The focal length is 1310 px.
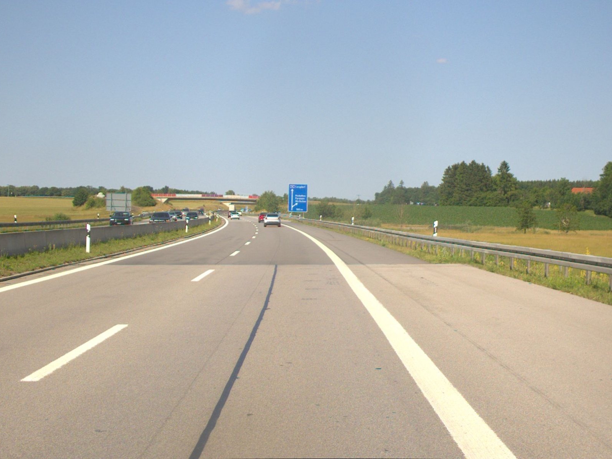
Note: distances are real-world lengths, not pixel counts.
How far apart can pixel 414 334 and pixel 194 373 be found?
4968 mm

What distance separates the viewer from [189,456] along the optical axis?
8346mm

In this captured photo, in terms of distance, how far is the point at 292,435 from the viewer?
9.11 meters

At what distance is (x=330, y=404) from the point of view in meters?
10.6

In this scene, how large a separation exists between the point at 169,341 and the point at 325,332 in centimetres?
225

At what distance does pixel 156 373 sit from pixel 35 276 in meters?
19.8

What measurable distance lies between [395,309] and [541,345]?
19.4 ft

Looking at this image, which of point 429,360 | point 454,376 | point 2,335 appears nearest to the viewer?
point 454,376

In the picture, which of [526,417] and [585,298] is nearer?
[526,417]

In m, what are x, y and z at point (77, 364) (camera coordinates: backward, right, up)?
(-13.68, -2.37, -1.40)

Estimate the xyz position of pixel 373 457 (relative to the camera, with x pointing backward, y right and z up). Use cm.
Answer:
(-842, 43, -145)

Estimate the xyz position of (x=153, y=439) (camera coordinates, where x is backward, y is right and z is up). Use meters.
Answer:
(-9.04, -1.05, -1.43)

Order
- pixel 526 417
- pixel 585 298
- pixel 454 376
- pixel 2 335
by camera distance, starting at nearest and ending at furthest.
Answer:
pixel 526 417
pixel 454 376
pixel 2 335
pixel 585 298

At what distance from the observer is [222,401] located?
1086 centimetres

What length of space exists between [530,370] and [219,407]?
3.82m

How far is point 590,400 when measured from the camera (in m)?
10.9

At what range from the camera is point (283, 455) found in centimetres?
839

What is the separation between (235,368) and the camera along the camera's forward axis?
13.2m

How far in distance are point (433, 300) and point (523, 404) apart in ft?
42.7

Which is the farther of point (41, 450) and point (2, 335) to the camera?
point (2, 335)

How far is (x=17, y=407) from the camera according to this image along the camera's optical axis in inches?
412

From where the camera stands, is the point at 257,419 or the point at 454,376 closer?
the point at 257,419

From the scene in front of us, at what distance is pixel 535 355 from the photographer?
14369 mm
